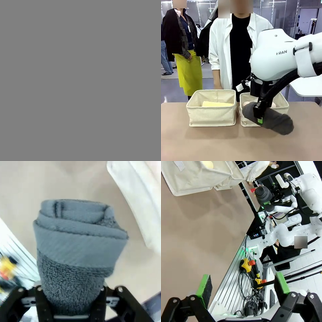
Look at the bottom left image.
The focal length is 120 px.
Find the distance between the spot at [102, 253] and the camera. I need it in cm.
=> 7.8 centimetres
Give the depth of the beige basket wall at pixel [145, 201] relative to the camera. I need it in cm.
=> 21.1 centimetres
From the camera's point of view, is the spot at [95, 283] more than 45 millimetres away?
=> yes
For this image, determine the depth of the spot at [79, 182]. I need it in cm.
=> 27.8 centimetres
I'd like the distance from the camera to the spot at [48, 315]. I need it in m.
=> 0.074 metres
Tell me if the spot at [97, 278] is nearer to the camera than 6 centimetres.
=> no
